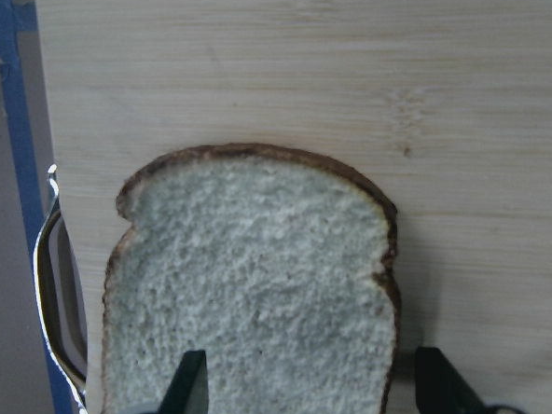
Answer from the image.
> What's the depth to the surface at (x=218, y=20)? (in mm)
around 135 mm
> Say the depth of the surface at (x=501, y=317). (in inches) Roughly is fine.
around 6 in
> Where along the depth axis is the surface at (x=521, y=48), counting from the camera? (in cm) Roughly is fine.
around 12 cm
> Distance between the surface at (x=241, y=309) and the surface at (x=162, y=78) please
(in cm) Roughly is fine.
around 8 cm
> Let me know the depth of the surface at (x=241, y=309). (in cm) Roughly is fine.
around 14 cm
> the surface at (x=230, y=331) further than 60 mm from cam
yes
